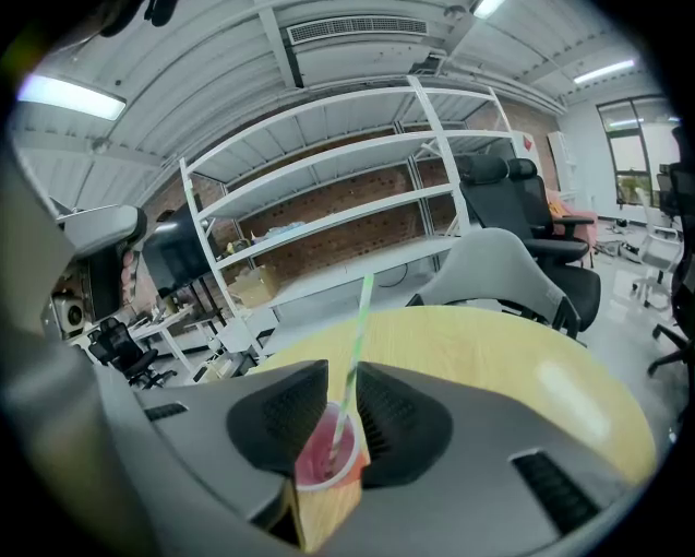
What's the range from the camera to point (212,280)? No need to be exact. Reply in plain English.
The camera is separated from point (212,280) by 1.6 m.
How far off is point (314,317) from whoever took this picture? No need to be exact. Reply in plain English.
From where the picture was taken, point (314,317) is about 1.6 m away.
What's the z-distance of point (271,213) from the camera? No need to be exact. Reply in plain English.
From the look of it, point (271,213) is 1.5 m from the camera.
